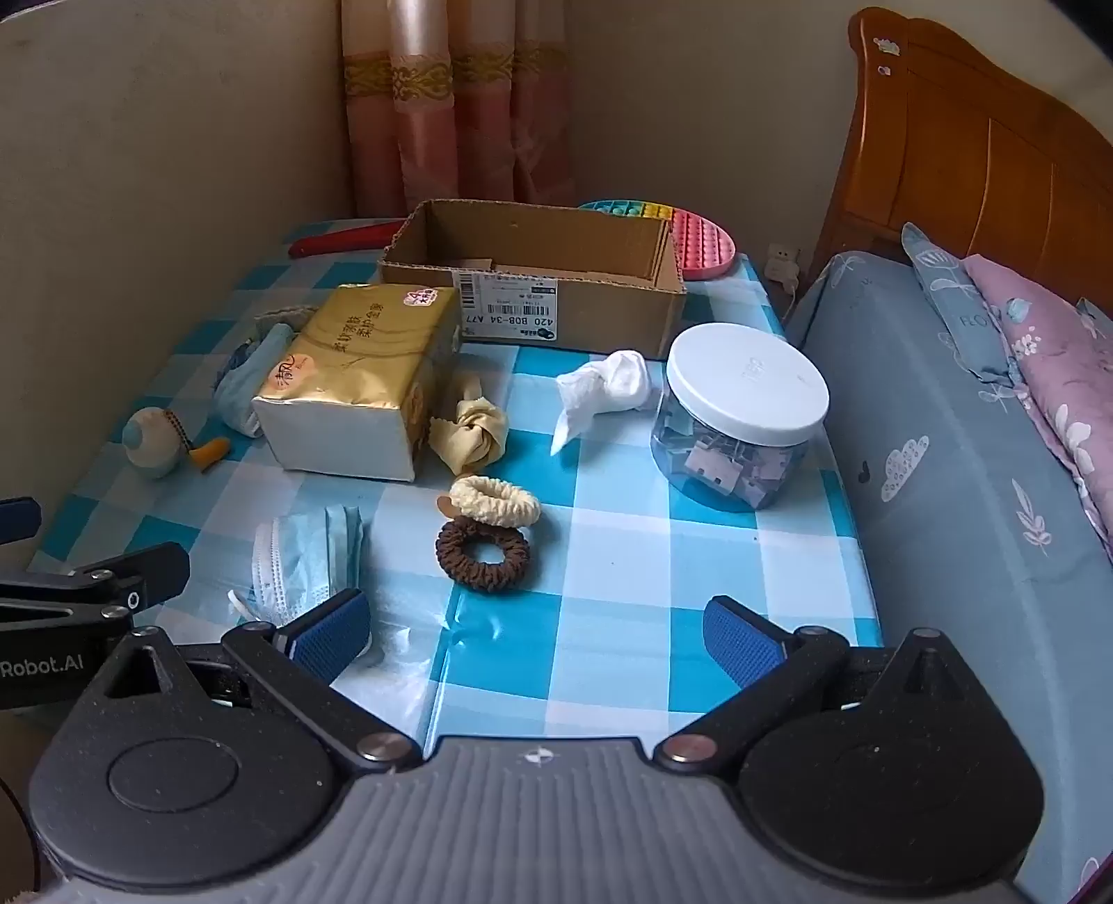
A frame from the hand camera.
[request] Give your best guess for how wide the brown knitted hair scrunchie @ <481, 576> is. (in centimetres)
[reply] 4.7cm.
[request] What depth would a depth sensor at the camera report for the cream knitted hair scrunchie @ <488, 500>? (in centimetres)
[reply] 25.3cm.
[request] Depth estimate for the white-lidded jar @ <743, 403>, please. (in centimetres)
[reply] 25.4cm.
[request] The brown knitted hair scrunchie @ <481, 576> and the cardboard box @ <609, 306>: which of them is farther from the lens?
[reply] The cardboard box.
